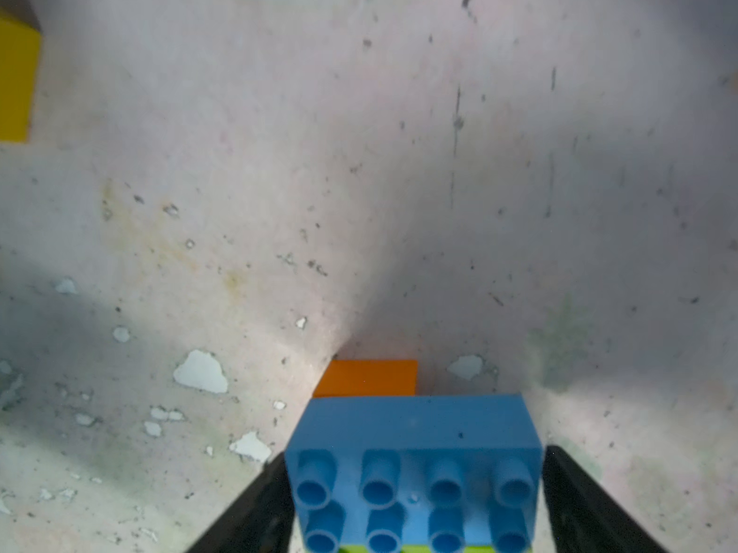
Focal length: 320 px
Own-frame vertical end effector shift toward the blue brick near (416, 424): up
